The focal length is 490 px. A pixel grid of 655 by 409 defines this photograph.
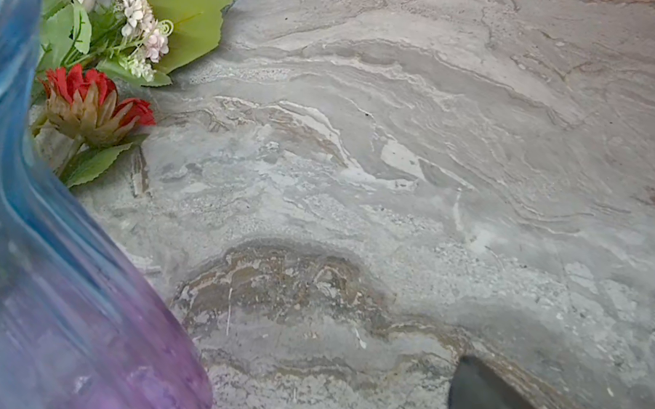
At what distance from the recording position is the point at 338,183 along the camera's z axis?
13.25 inches

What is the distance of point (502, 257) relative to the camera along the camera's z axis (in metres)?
0.307

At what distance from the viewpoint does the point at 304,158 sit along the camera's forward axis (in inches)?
13.75

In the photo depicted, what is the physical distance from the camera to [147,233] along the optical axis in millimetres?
313

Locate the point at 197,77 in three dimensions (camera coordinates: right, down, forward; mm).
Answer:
(-115, -104, 409)

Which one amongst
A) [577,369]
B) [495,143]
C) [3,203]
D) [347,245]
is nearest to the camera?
[3,203]

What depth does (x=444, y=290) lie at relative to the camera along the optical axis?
0.962ft

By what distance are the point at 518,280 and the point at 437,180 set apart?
0.230 feet

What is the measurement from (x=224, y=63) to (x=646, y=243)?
306mm

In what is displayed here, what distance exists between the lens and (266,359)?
0.269 metres

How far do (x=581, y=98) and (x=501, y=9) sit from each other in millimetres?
115

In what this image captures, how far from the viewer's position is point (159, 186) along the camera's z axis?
336 millimetres

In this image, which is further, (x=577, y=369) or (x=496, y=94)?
(x=496, y=94)

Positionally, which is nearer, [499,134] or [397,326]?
[397,326]

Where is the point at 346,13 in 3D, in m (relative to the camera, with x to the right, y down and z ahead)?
(0.017, -0.170, 0.458)

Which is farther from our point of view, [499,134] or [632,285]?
[499,134]

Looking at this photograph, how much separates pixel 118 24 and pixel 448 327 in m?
0.309

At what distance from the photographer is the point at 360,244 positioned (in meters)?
0.310

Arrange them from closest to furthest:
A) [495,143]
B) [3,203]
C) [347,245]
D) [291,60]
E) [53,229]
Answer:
[3,203] → [53,229] → [347,245] → [495,143] → [291,60]

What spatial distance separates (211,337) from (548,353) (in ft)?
0.534

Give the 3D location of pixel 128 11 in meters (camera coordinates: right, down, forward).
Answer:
(-0.161, -0.146, 0.357)

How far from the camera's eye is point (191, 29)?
40.7 centimetres

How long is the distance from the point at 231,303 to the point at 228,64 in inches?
8.55
